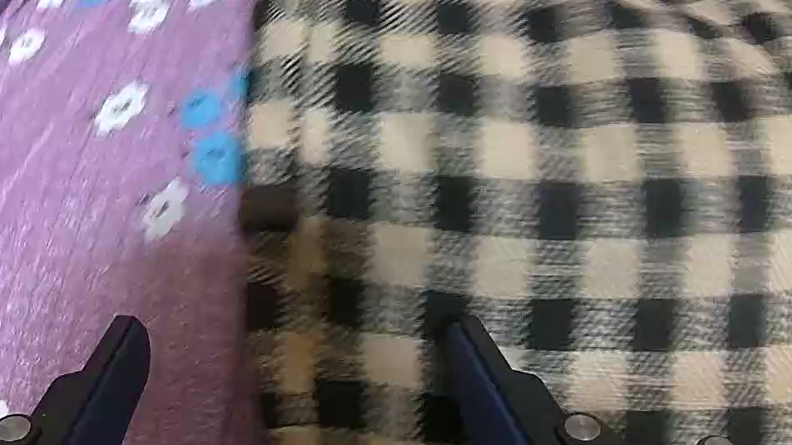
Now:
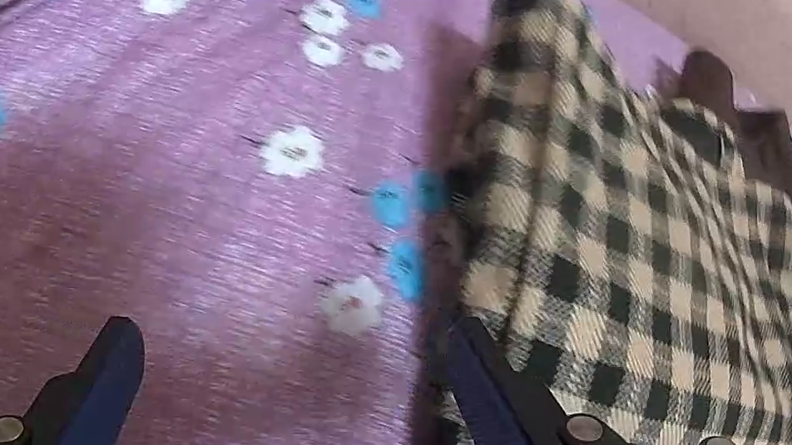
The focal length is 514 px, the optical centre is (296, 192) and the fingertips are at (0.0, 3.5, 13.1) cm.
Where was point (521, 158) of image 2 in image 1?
out of view
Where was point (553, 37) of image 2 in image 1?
out of view
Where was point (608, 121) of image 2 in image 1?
out of view
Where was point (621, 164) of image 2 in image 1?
out of view
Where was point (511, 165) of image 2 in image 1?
[283, 1]
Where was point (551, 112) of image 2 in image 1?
out of view
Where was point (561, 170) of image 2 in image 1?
out of view
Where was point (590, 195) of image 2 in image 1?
out of view
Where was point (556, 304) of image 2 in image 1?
[350, 118]
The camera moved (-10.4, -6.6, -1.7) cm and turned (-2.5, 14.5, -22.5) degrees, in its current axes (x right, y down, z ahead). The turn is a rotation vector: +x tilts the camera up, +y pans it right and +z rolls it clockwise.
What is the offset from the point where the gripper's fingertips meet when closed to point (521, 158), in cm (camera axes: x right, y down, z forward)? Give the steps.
Match in image 1: out of view, so can't triangulate
Depth by eye ≈ 19.4 cm
Right of the camera ≈ 9.1 cm
Down from the camera ≈ -1.4 cm
From the fingertips = (right, down, depth) - fingertips = (9.1, -1.4, 19.4) - (0.0, 3.5, 13.1) = (9.1, -4.9, 6.3) cm
Would the fingertips close on that exact spot? no
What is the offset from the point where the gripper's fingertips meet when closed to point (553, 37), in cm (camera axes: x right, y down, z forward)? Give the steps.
Match in image 1: out of view, so can't triangulate
Depth by eye ≈ 21.3 cm
Right of the camera ≈ 12.2 cm
Down from the camera ≈ -7.3 cm
From the fingertips = (right, down, depth) - fingertips = (12.2, -7.3, 21.3) - (0.0, 3.5, 13.1) = (12.2, -10.8, 8.2) cm
Would the fingertips close on that exact spot? no
